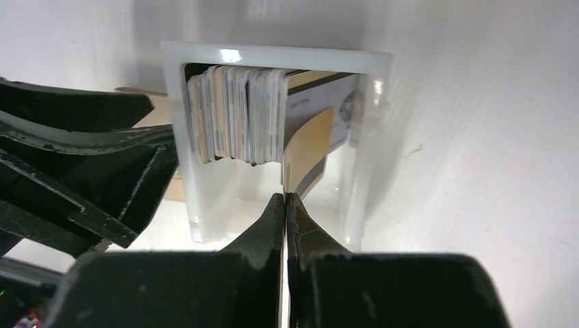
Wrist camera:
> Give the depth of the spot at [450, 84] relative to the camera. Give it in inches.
8.4 in
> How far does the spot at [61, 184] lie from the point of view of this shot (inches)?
5.1 in
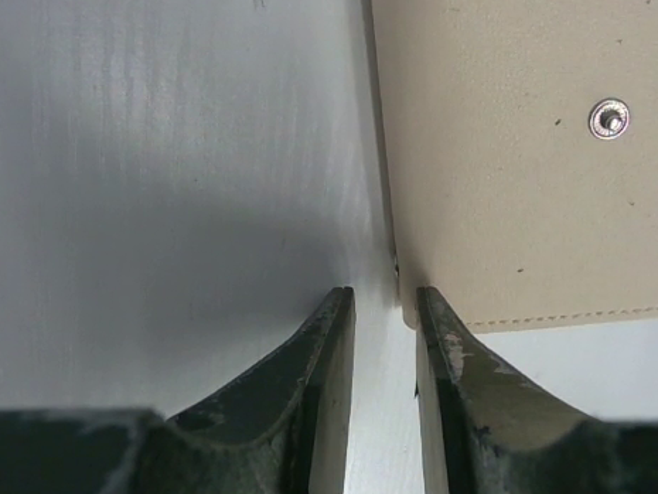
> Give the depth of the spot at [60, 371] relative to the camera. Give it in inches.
4.6 in
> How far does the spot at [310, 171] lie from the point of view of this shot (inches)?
5.3 in
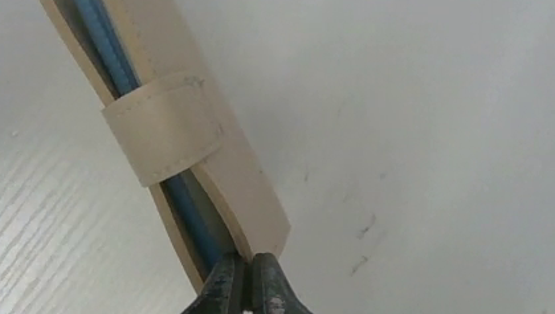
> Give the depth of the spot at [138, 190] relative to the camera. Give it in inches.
8.6 in
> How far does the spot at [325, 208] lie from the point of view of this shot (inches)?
9.2 in
